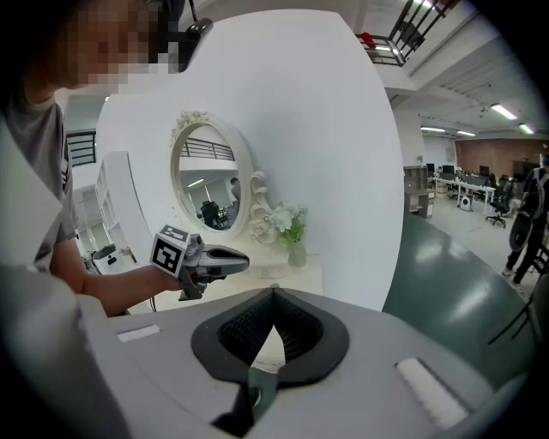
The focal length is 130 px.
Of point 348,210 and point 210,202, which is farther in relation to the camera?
point 210,202

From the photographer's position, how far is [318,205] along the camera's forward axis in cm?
52.3

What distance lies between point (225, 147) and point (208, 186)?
8.90 inches

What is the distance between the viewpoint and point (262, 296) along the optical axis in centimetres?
9.6

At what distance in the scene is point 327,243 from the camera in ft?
1.862

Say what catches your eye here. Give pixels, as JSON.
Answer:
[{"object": "oval mirror", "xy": [210, 189]}]

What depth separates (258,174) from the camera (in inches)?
19.96

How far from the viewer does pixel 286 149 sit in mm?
477

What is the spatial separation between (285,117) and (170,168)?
26.65 inches

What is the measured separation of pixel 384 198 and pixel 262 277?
2.071ft

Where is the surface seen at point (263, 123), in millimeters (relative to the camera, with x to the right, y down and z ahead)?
(-47, -402, 457)

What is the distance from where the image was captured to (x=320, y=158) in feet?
1.509

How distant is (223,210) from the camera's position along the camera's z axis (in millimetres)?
655

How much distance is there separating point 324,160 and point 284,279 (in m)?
0.508

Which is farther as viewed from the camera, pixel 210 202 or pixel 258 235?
pixel 210 202

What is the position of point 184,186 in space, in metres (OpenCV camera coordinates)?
(-0.543, -0.211, 0.666)

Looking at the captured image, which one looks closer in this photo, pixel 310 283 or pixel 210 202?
pixel 310 283

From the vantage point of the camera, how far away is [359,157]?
16.66 inches
